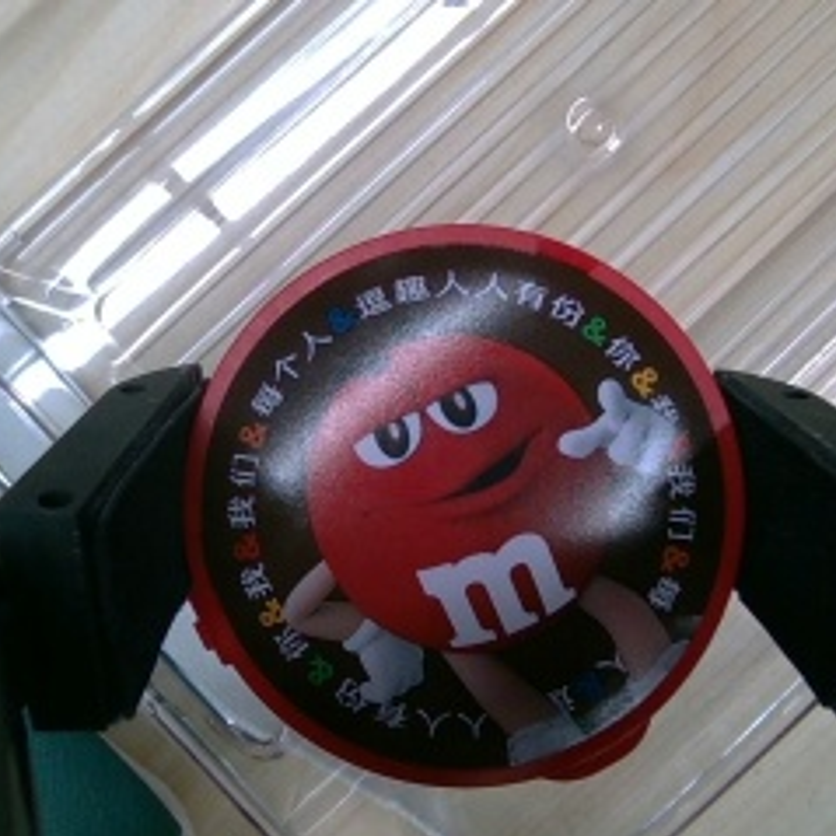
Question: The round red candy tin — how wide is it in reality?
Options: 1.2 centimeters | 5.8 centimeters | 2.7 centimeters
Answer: 5.8 centimeters

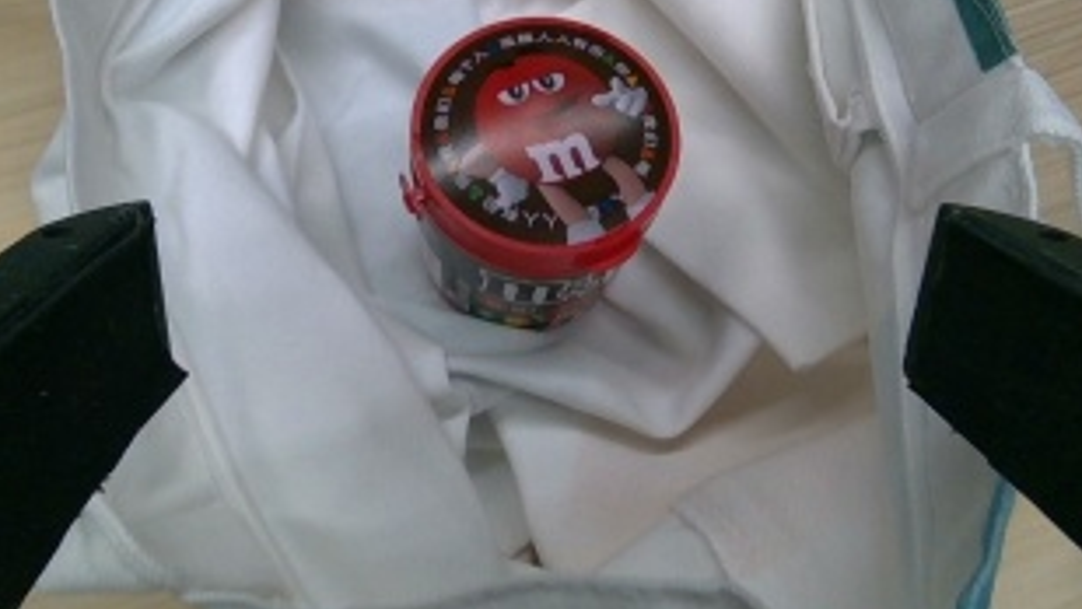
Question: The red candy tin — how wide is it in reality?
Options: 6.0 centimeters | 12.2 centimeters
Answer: 6.0 centimeters

